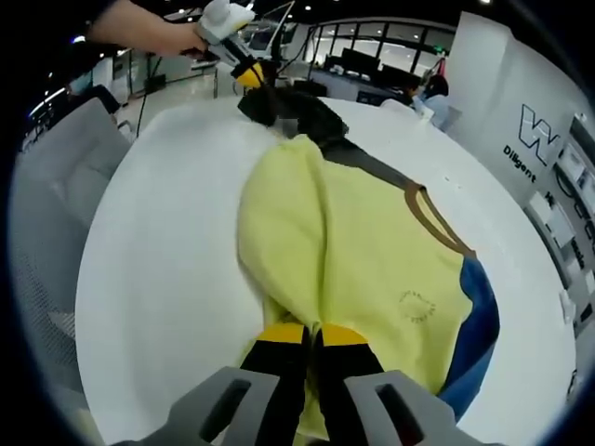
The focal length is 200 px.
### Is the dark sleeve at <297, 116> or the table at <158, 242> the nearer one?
The table.

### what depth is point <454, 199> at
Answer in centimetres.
About 27.7 centimetres.

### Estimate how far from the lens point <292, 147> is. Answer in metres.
About 0.203 metres.

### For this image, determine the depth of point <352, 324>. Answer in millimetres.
About 111 millimetres.

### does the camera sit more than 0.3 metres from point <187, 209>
No.

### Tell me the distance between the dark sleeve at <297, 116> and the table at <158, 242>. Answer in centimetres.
About 26.8 centimetres.

